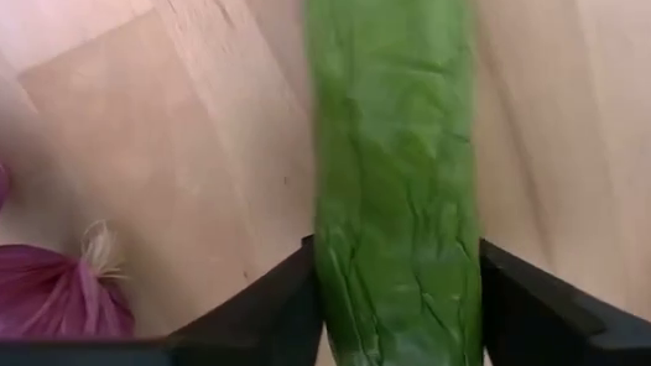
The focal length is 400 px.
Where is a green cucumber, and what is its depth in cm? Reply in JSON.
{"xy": [396, 194], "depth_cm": 7.8}
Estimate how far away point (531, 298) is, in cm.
7.3
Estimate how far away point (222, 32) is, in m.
0.100
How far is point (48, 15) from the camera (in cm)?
10.3
